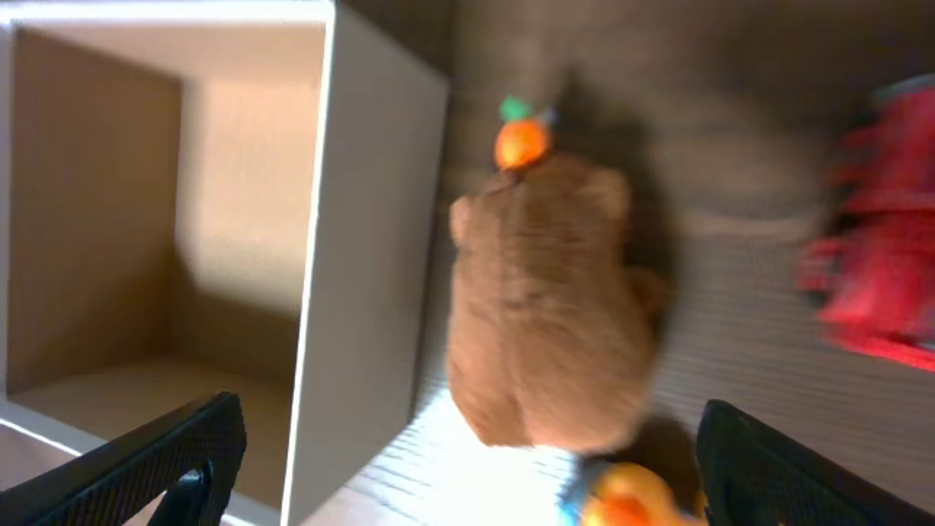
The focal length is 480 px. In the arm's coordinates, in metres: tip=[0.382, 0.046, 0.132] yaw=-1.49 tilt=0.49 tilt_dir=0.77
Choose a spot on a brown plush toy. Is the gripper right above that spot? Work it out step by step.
Brown plush toy: pixel (552, 307)
Where the gripper would land: (525, 358)
Error right in the picture: about 0.007 m
Error up in the picture: about 0.016 m
Picture right, in the arm's axes = (cos(yaw), sin(yaw)) = (cos(-1.49), sin(-1.49)) = (0.081, -0.997)
Picture up, in the arm's axes = (-sin(yaw), cos(yaw)) = (0.997, 0.081)
Move = error right * picture right + error up * picture up = 0.007 * (0.081, -0.997) + 0.016 * (0.997, 0.081) = (0.017, -0.006) m
Goal = tip + move = (0.382, 0.046) + (0.017, -0.006) = (0.399, 0.040) m
Distance to move = sqrt(0.017^2 + (-0.006)^2) = 0.018 m
Lined up (within 0.02 m)? 0.018 < 0.02, so yes
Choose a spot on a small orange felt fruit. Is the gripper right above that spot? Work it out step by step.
Small orange felt fruit: pixel (523, 140)
Where the gripper would land: (525, 358)
Error right in the picture: about -0.008 m
Error up in the picture: about 0.075 m
Picture right, in the arm's axes = (cos(yaw), sin(yaw)) = (cos(-1.49), sin(-1.49)) = (0.081, -0.997)
Picture up, in the arm's axes = (-sin(yaw), cos(yaw)) = (0.997, 0.081)
Move = error right * picture right + error up * picture up = -0.008 * (0.081, -0.997) + 0.075 * (0.997, 0.081) = (0.074, 0.014) m
Goal = tip + move = (0.382, 0.046) + (0.074, 0.014) = (0.456, 0.060) m
Distance to move = sqrt(0.074^2 + 0.014^2) = 0.075 m
Lined up (within 0.02 m)? 0.075 >= 0.02, so no
